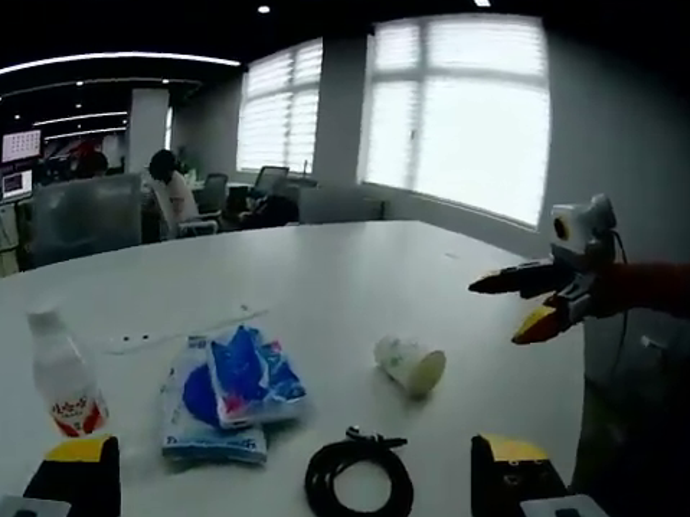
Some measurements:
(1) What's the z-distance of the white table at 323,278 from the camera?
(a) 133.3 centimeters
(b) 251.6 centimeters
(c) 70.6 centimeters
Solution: (c) 70.6 centimeters
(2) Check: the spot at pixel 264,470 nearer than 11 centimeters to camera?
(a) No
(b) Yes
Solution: (a) No
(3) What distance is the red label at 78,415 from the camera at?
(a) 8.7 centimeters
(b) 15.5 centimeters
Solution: (b) 15.5 centimeters
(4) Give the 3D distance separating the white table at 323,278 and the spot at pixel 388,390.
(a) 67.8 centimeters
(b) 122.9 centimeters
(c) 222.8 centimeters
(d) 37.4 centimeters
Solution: (d) 37.4 centimeters
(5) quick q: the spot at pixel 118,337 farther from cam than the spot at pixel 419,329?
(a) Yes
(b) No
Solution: (b) No
